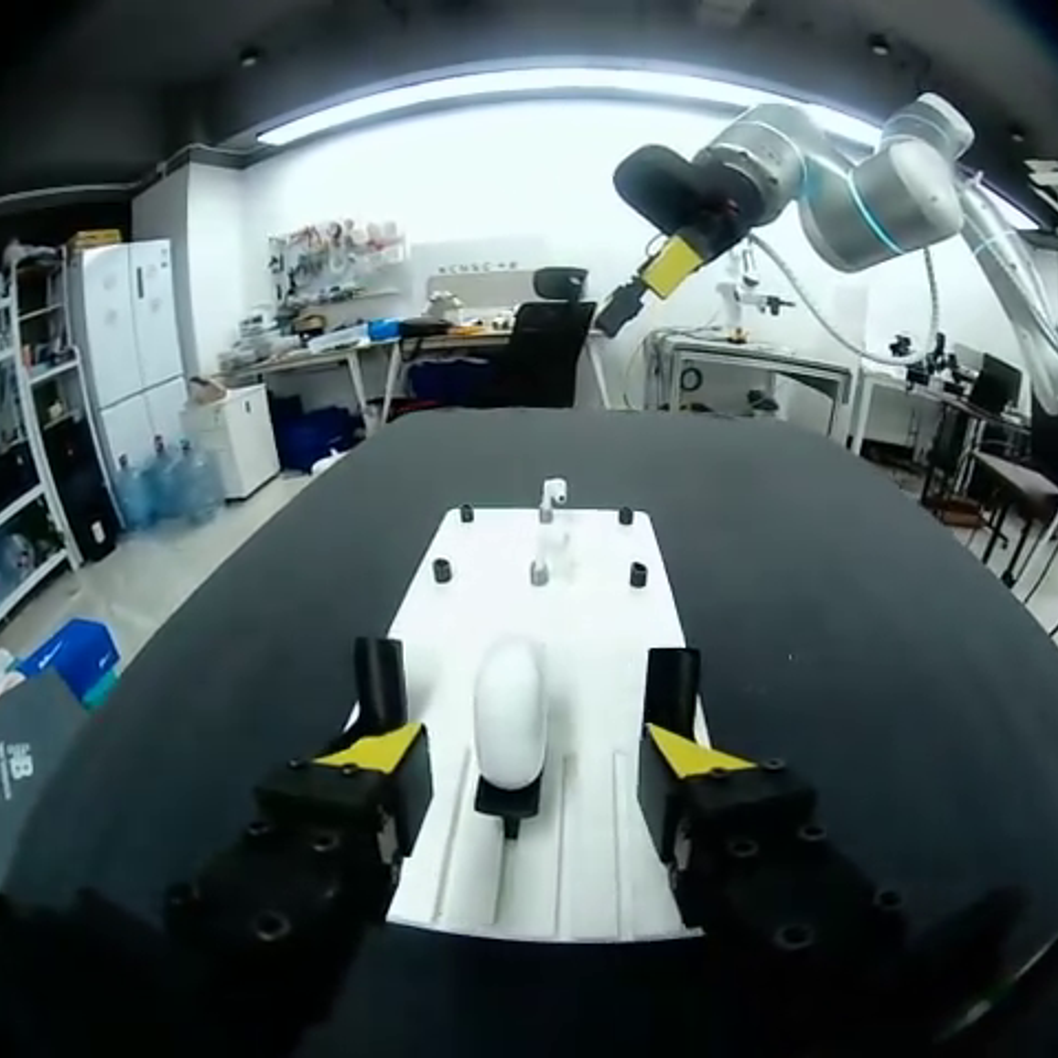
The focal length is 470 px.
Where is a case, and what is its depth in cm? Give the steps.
Position in the image: (510, 710)
Endpoints: (474, 714), (545, 714)
Size in the image = 545 − 474 = 71 px
True size ≈ 2.2 cm
Distance = focal length × true size / size in the image = 470 × 2.2 / 71 = 14.6 cm
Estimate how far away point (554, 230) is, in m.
2.452
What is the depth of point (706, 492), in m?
0.422
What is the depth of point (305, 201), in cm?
237.0
